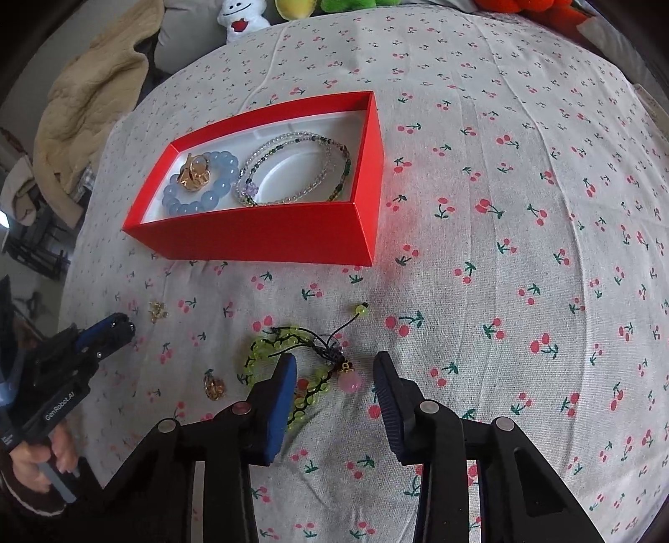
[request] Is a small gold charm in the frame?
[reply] Yes.
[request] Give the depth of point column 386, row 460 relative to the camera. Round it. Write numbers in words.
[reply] Ten centimetres.
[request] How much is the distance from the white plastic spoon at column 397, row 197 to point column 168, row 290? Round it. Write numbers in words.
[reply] Not in frame.
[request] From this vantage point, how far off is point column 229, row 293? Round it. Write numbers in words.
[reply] Sixteen centimetres.
